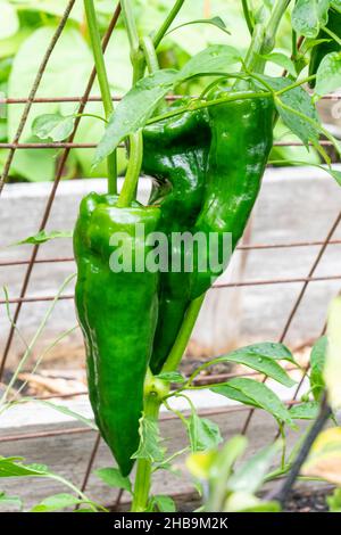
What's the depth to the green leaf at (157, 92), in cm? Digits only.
60.6

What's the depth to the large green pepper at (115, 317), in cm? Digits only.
67.4

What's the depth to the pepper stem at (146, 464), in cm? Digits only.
72.1

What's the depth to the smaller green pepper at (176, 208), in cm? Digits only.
69.2

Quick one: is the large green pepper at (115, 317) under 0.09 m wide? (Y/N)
Y.

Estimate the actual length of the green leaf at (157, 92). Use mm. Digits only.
74

